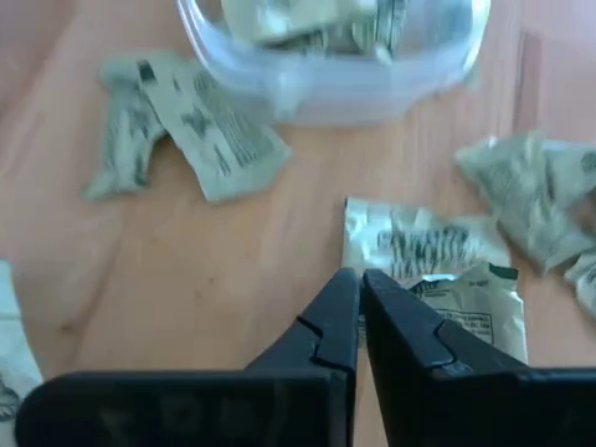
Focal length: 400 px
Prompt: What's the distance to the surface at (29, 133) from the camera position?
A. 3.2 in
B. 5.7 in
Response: B

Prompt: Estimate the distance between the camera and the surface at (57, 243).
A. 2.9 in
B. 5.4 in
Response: B

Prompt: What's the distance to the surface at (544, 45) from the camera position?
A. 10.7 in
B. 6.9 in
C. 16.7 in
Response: B

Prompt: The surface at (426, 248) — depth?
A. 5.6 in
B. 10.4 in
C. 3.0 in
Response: A

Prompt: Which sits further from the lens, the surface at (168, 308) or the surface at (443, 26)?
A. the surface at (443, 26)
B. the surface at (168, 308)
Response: A

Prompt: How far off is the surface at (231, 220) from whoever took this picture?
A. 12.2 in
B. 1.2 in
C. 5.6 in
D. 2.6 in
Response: C

